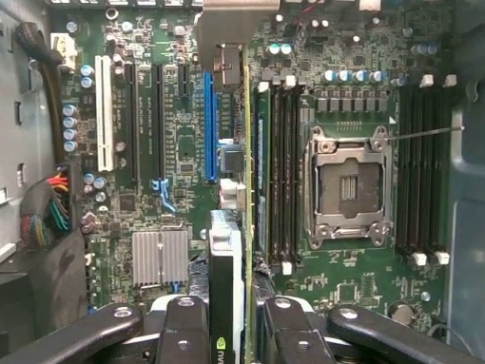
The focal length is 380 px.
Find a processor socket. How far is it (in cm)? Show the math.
Pixel: (349, 184)
Opposite edges: (347, 137), (349, 238)
Size in pixels = √((349 − 347)² + (238 − 137)²) = 101 px
Actual size ≈ 8.5 cm
Distance from the camera = focal length × actual size ÷ size in pixels = 380 × 8.5 ÷ 101 = 32.0 cm
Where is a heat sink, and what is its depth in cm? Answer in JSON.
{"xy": [160, 258], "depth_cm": 30.0}
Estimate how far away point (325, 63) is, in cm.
30.4
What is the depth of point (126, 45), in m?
0.290
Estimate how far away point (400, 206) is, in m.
0.318
